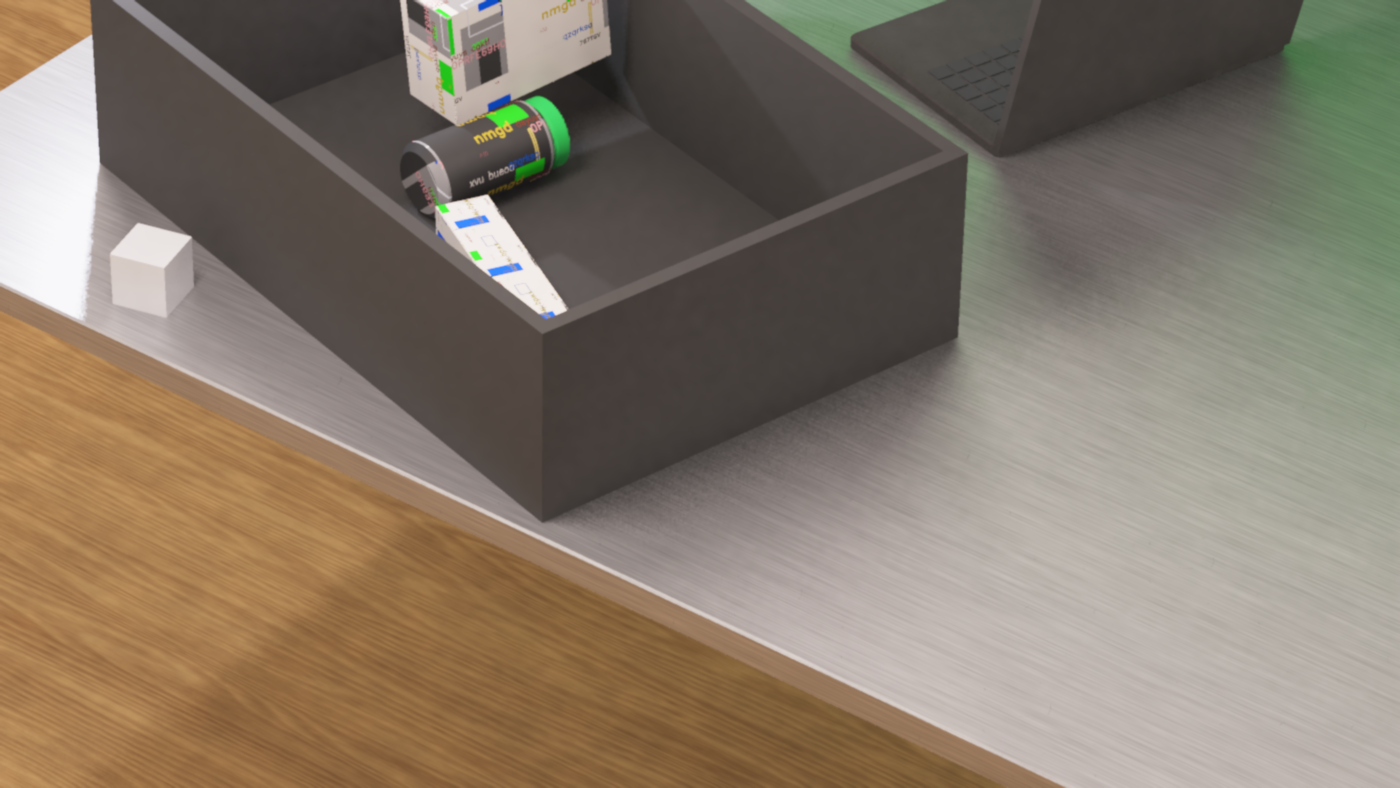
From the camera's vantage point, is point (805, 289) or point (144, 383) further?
point (144, 383)

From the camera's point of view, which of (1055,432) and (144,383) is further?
(144,383)

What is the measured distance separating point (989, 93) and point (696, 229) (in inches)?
12.15

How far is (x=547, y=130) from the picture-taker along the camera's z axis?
170.03 inches

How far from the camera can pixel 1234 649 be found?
12.738 feet

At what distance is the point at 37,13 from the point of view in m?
5.940

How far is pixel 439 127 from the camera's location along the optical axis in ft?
14.490

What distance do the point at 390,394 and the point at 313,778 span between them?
860mm

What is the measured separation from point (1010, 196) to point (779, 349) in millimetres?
368

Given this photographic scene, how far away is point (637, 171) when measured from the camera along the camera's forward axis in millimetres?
4369

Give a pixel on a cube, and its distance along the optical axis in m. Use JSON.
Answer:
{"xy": [152, 270], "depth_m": 4.174}

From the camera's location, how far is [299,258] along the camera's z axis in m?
4.151

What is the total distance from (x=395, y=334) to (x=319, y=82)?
455 millimetres

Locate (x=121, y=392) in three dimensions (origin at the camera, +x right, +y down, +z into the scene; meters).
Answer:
(-0.573, -0.001, 5.366)

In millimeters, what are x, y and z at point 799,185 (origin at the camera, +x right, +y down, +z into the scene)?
(78, -164, 4273)

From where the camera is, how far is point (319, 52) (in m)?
4.447

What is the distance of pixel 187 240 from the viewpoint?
4.199 m

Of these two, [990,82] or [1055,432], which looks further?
[990,82]
